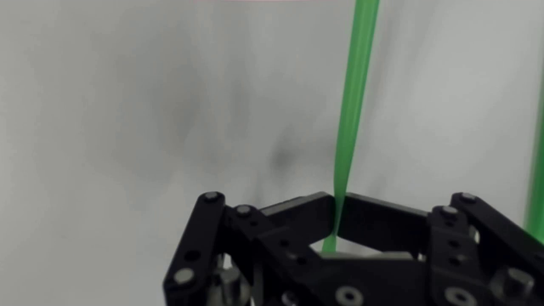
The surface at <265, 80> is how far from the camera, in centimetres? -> Approximately 15.3 cm.
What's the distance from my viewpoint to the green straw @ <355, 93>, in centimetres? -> Estimated at 13.9 cm.
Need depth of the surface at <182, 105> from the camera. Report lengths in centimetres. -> It's roughly 15.3 cm from the lens.
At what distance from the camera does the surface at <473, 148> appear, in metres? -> I'd estimate 0.182 m.
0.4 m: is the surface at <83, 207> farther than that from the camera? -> No
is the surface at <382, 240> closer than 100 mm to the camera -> No
